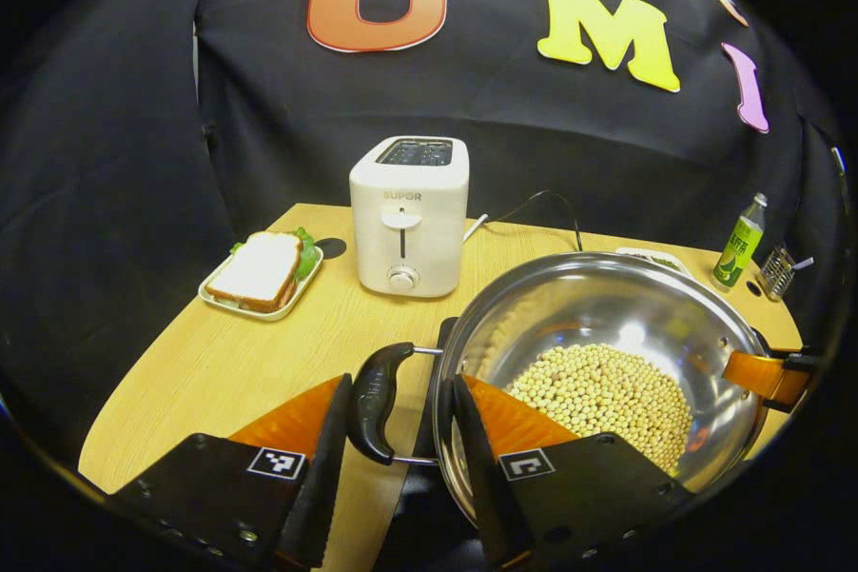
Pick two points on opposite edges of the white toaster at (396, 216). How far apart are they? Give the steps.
True span ≈ 11.0 cm
Endpoints: (353, 216), (465, 216)
Span in pixels = 465 - 353 = 112 px
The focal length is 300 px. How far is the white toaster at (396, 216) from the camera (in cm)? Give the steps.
Depth = focal length · true span / span in pixels = 300 · 11.0 / 112 = 29.5 cm
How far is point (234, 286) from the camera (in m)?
0.302
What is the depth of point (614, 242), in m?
0.484
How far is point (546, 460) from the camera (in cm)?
6.1
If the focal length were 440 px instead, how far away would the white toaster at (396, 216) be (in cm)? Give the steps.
Depth = focal length · true span / span in pixels = 440 · 11.0 / 112 = 43.2 cm
